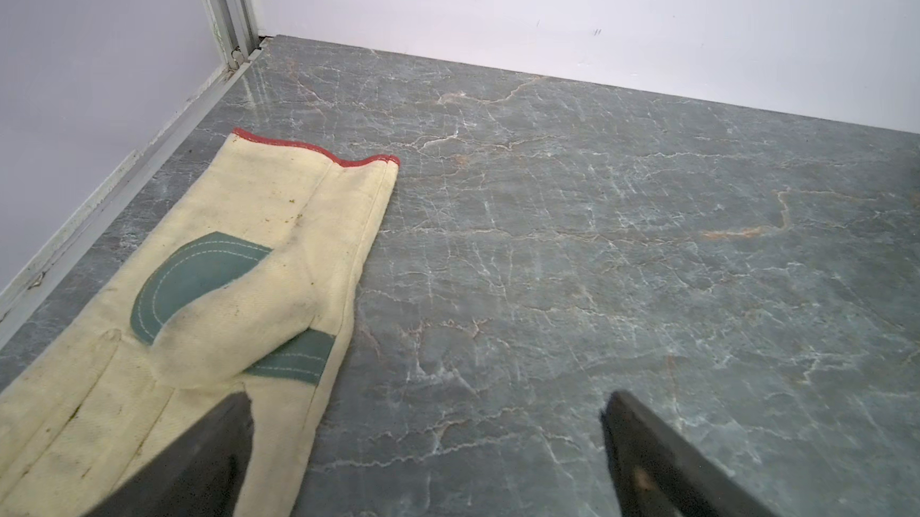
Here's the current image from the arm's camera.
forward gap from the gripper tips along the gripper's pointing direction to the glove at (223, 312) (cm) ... 6.9
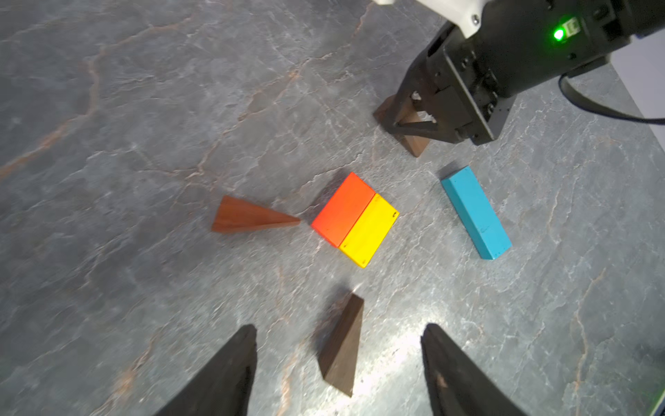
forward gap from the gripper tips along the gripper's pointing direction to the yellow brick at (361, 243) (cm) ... 10.6
